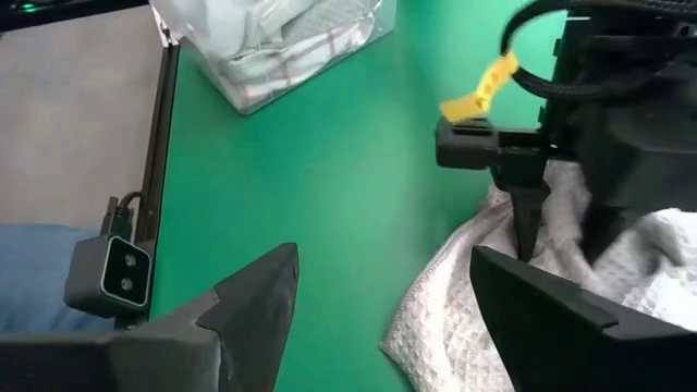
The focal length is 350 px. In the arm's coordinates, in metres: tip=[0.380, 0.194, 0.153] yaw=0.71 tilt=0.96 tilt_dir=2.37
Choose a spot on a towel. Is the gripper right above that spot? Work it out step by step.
Towel: at (468, 317)
Where the gripper would land: (396, 352)
Offset right in the image ~ 0.051 m
Offset up in the image ~ 0.022 m
Image right, in the arm's axes = (cos(yaw), sin(yaw)) = (cos(0.71), sin(0.71)) = (0.758, 0.652)
Image up, in the arm's axes = (-sin(yaw), cos(yaw)) = (-0.652, 0.758)
Move = offset right * image right + offset up * image up = 0.051 * (0.758, 0.652) + 0.022 * (-0.652, 0.758) = (0.024, 0.050) m
Target = tip + move = (0.380, 0.194) + (0.024, 0.050) = (0.404, 0.244) m
Distance to move = sqrt(0.024**2 + 0.050**2) = 0.055 m
Lined up (within 0.02 m)? 0.055 >= 0.02, so no
